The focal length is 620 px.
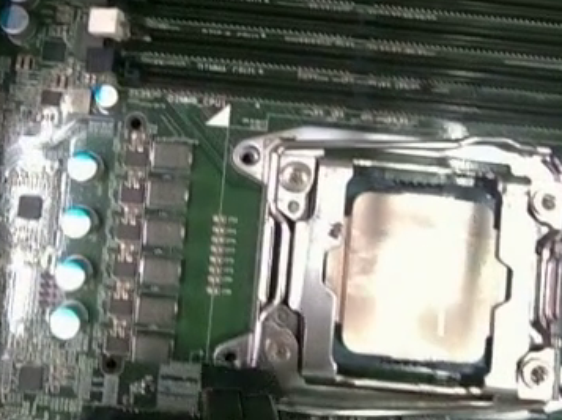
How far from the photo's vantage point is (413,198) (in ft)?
0.58

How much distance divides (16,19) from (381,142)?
0.351 ft

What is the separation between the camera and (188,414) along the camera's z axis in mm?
174

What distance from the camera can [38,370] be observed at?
6.65 inches

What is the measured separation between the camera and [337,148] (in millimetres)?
177

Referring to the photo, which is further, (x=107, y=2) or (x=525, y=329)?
(x=525, y=329)

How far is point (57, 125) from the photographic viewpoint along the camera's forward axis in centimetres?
16.9

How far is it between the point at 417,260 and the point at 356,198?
0.02m

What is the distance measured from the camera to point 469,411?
18.5 cm

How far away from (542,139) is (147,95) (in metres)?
0.11

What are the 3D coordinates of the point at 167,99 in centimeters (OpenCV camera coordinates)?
(-3.2, -3.1, 17.3)

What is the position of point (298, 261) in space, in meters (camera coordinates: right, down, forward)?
(0.004, 0.014, 0.174)

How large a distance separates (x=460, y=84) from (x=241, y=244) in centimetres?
7.8

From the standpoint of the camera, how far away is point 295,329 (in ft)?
0.58

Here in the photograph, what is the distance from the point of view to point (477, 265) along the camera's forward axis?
17.9 cm

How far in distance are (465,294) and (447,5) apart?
0.269 ft

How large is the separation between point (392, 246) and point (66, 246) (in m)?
0.09

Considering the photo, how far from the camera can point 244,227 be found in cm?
17.7

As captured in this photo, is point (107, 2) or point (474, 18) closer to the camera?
point (107, 2)

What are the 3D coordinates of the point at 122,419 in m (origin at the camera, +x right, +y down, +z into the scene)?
(-0.043, 0.057, 0.170)
